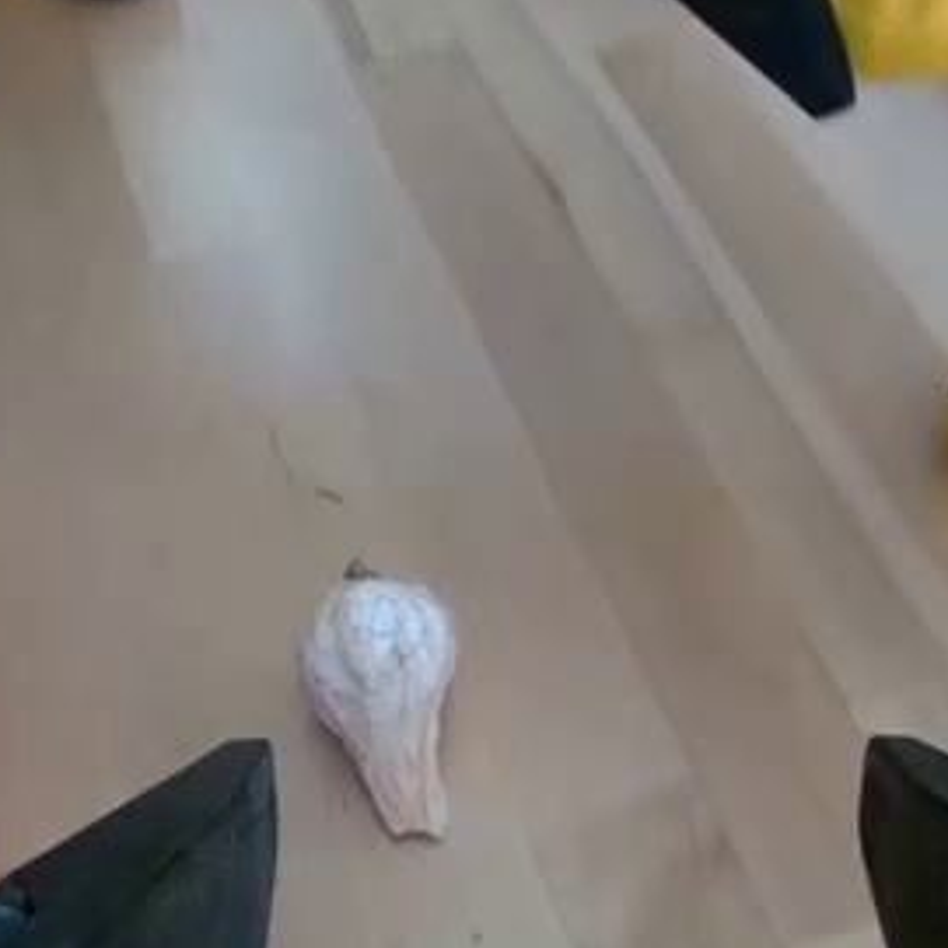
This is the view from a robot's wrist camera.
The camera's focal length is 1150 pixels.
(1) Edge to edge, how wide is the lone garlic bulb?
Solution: 1.3 inches
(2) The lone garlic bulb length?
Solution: 2.2 inches
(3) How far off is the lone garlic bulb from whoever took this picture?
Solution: 10.9 inches
